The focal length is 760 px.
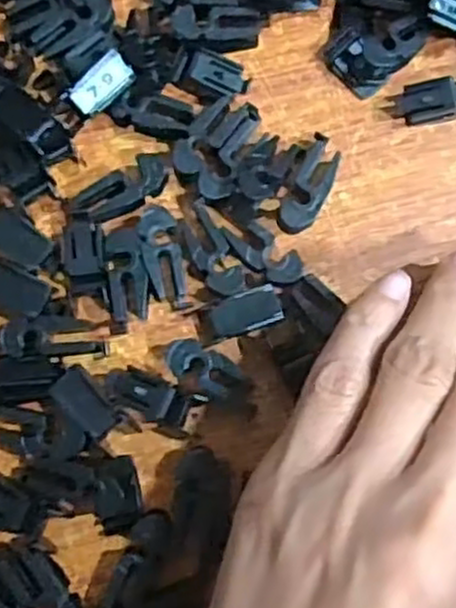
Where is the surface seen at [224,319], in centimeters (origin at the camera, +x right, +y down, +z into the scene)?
(-0.1, 0.4, 21.4)

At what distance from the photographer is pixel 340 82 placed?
0.760ft

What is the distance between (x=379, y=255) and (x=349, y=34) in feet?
0.223

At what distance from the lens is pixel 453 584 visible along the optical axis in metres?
0.146

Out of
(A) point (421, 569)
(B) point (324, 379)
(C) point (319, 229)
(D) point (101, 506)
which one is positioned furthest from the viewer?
(C) point (319, 229)

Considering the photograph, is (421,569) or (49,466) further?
(49,466)

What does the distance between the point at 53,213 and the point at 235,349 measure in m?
0.068

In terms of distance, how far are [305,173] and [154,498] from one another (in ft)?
0.333

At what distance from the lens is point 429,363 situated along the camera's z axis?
0.174 metres

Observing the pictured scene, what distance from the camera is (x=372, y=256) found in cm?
22.7

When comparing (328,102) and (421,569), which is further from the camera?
(328,102)

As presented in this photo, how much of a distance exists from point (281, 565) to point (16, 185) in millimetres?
128

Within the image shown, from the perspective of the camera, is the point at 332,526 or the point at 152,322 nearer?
the point at 332,526

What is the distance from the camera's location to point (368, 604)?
0.149m

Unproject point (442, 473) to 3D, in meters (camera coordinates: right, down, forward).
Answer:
(0.044, 0.035, 0.159)

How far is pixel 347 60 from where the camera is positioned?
0.228 meters

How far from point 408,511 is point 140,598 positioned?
87 millimetres

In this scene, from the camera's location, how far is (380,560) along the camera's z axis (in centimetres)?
15.0

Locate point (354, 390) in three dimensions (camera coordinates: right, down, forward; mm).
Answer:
(30, 20, 178)

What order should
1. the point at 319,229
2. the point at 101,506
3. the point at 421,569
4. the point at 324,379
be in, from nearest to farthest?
the point at 421,569
the point at 324,379
the point at 101,506
the point at 319,229

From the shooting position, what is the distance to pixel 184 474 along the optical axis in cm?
21.2

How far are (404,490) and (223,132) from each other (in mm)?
115

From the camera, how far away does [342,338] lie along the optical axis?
0.186m
